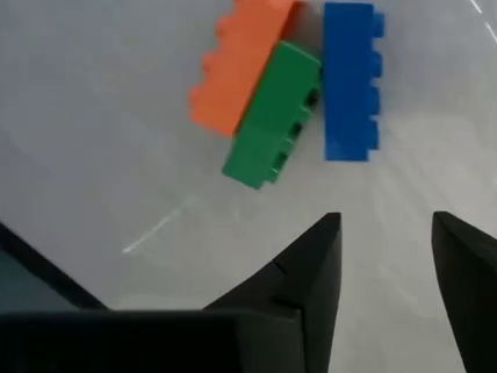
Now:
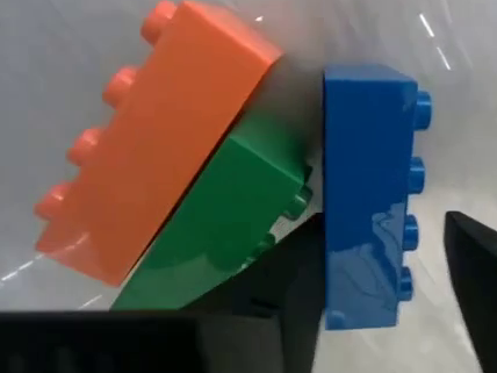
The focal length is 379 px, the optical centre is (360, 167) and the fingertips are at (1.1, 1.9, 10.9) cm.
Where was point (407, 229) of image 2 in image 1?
[372, 98]
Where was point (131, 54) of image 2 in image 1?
[226, 7]
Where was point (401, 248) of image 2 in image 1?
[369, 111]
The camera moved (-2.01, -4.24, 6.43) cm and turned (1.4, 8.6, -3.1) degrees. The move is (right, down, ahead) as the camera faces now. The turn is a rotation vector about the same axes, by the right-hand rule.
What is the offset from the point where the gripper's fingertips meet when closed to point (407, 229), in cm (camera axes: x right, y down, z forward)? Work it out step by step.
Match in image 1: (372, 98)
Lens distortion: small
Corrected for the turn = (372, 98) rotated by (-1.4, -8.6, 3.1) degrees = (318, 106)
Parallax in y = 106 − 229 = -123 px
Pixels from centre = 106 − 167 = -61 px
Depth = (focal length × move down − pixels from centre × move ahead) ÷ parallax = (379 × (-4.24) − (-61) × 6.43) ÷ (-123) = (-1606.96 − (-392.23)) ÷ (-123) = -1214.73 ÷ (-123) = 9.9 cm
Right of the camera = (x − centre x) × depth ÷ focal length = (407 − 360) × 9.9 ÷ 379 = 1.2 cm
Down from the camera = (y − centre y) × depth ÷ focal length = (229 − 167) × 9.9 ÷ 379 = 1.6 cm
From the fingertips = (right, down, depth) − fingertips = (1.2, 1.6, 9.9) − (1.1, 1.9, 10.9) = (0.1, -0.3, -1.0) cm
Between the fingers? yes
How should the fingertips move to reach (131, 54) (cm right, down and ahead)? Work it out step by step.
Match in image 1: (226, 7)
Lens distortion: small
Corrected for the turn = (226, 7) rotated by (-1.4, -8.6, 3.1) degrees = (169, -1)
Parallax in y = -1 − 54 = -55 px
Pixels from centre = -1 − 167 = -168 px
Depth = (focal length × move down − pixels from centre × move ahead) ÷ parallax = (379 × (-4.24) − (-168) × 6.43) ÷ (-55) = (-1606.96 − (-1080.24)) ÷ (-55) = -526.72 ÷ (-55) = 9.6 cm
Right of the camera = (x − centre x) × depth ÷ focal length = (131 − 360) × 9.6 ÷ 379 = -5.8 cm
Down from the camera = (y − centre y) × depth ÷ focal length = (54 − 167) × 9.6 ÷ 379 = -2.9 cm
From the fingertips = (right, down, depth) − fingertips = (-5.8, -2.9, 9.6) − (1.1, 1.9, 10.9) = (-6.9, -4.8, -1.3) cm
Between the fingers? no
